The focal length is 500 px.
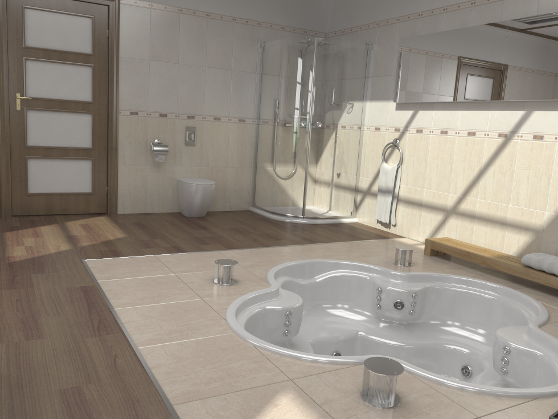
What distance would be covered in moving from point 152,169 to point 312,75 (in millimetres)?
1933

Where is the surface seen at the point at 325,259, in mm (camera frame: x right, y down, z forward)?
(367, 387, 3950)

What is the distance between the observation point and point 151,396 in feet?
6.01

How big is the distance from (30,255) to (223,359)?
2.05 metres

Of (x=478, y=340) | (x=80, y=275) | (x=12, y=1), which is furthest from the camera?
(x=12, y=1)

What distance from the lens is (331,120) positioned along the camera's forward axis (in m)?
5.29

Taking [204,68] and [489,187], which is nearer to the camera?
[489,187]

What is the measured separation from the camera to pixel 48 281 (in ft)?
9.86

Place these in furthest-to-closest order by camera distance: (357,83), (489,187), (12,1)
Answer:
(357,83), (12,1), (489,187)

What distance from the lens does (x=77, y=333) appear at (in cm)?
231

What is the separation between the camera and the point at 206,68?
5432 millimetres

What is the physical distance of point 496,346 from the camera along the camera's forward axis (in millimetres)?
2772

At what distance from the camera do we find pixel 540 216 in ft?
12.3

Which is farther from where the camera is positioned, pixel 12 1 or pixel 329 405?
pixel 12 1

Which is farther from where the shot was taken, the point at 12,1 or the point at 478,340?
the point at 12,1

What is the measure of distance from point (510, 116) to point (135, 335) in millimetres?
3230

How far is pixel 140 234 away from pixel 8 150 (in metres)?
1.51

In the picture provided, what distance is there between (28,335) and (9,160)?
294 cm

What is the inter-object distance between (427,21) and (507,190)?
178cm

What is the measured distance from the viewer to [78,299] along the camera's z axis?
9.00 ft

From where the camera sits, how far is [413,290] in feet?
11.4

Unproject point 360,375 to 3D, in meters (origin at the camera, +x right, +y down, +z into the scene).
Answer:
(0.34, 0.69, 2.10)

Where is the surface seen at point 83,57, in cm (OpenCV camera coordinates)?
(-187, -145, 484)
